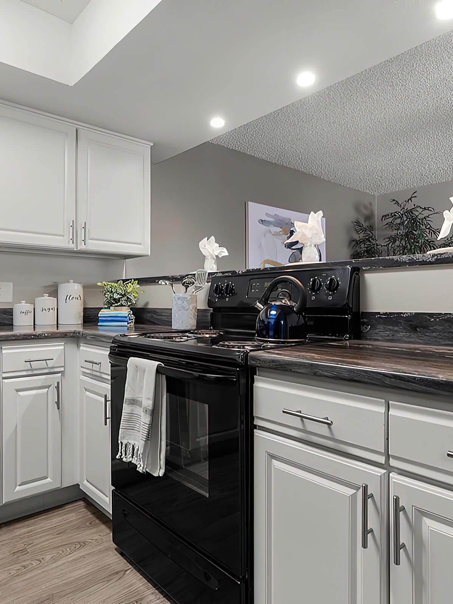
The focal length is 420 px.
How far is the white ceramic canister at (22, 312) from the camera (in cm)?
245.9
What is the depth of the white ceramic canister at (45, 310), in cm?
250.2
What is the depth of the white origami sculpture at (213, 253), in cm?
236.9
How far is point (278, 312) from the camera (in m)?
1.489
